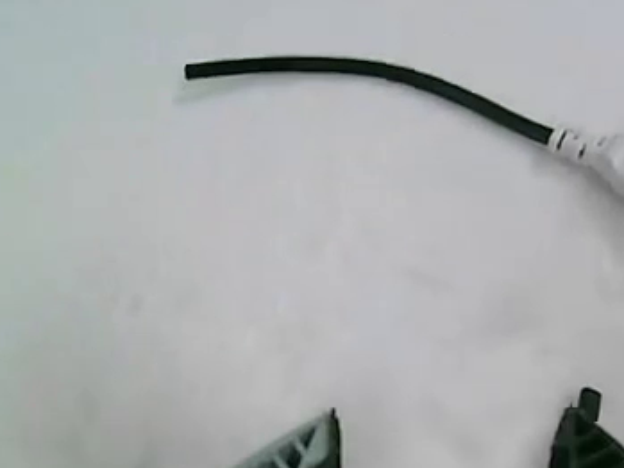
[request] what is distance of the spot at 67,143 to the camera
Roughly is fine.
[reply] 0.30 meters
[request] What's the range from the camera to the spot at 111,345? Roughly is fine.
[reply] 0.25 meters
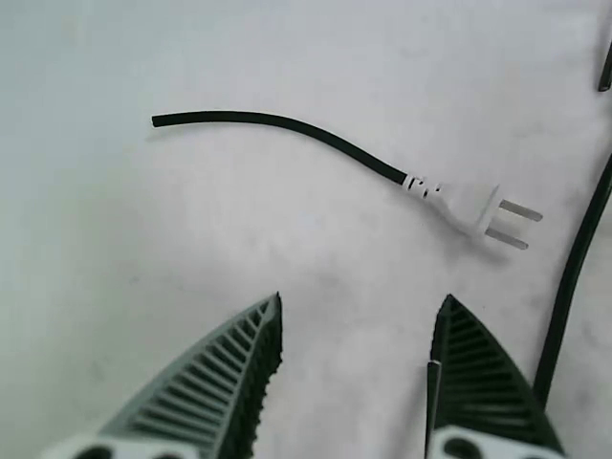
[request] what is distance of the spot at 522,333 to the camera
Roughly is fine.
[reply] 0.16 meters
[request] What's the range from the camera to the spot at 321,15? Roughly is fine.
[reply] 0.23 meters
